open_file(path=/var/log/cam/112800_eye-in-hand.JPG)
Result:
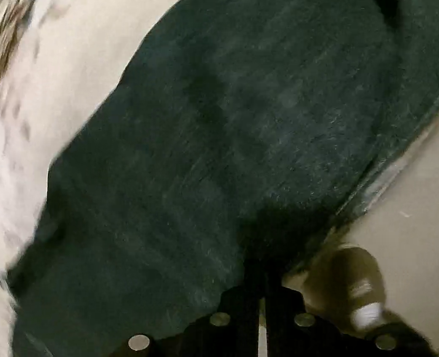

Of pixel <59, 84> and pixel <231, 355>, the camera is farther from pixel <59, 84>.
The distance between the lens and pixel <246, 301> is 8.9 centimeters.
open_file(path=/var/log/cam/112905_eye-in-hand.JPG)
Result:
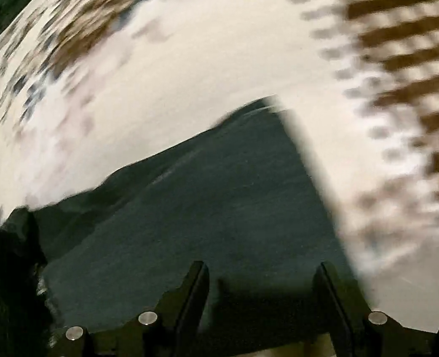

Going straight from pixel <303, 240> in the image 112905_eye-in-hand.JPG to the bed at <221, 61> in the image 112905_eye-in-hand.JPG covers 19.3 centimeters.
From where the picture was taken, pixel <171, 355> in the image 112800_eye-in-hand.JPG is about 6.0 centimeters away.
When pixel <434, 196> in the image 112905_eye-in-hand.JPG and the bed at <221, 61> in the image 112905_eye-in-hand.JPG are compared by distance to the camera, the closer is pixel <434, 196> in the image 112905_eye-in-hand.JPG.
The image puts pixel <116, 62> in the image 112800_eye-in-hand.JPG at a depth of 19.0 centimeters.
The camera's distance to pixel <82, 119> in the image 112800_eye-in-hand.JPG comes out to 21.0 centimeters.
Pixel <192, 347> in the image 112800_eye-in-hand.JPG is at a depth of 6.3 centimeters.
